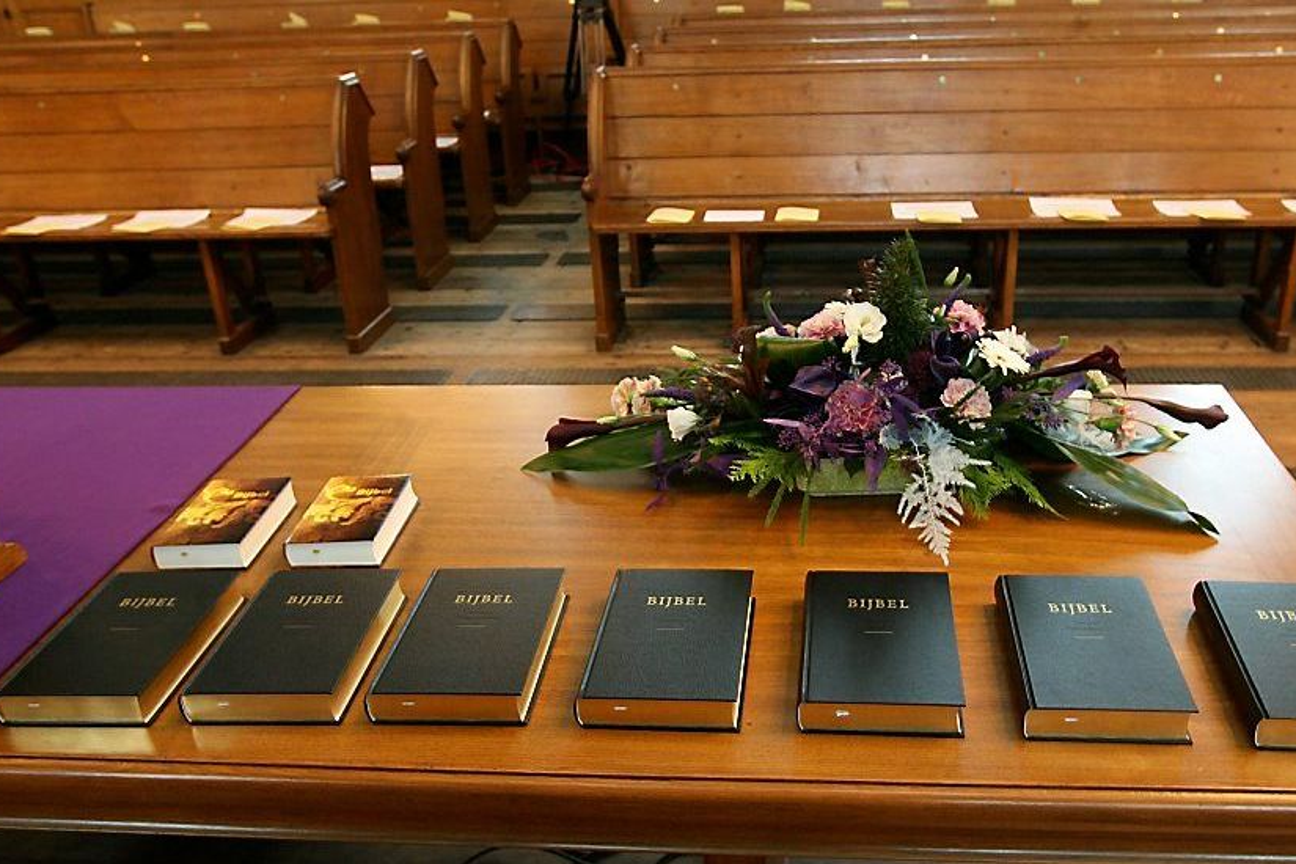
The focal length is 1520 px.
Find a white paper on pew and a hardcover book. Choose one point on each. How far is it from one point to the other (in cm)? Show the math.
White paper on pew: at (52, 225), depth ≈ 386.3 cm
Hardcover book: at (120, 652), depth ≈ 135.3 cm
Gap in the image plane ≈ 144.9 cm
Depth gap = 386.3 - 135.3 = 251.0 cm
Total distance = √(gap in the image plane² + depth gap²) = √(144.9² + 251.0²) = 289.8 cm
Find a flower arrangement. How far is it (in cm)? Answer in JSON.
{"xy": [883, 410], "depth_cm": 152.5}
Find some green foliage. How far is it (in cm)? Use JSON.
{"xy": [613, 451], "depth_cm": 168.2}
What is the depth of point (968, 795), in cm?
119.8
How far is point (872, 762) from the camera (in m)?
1.233
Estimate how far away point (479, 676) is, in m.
1.305
